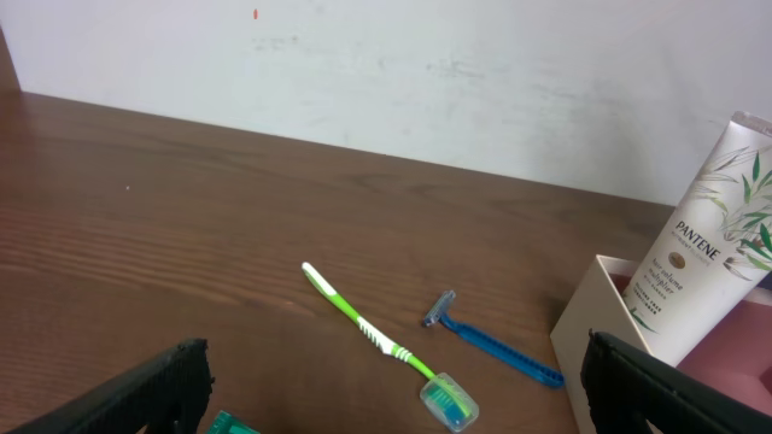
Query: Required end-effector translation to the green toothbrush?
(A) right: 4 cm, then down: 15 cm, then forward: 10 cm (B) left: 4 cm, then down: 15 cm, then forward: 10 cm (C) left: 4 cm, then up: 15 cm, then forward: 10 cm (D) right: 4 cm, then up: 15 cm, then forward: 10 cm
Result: (A)
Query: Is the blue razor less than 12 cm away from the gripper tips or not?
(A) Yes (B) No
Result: (B)
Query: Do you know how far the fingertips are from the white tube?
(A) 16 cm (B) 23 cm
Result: (B)
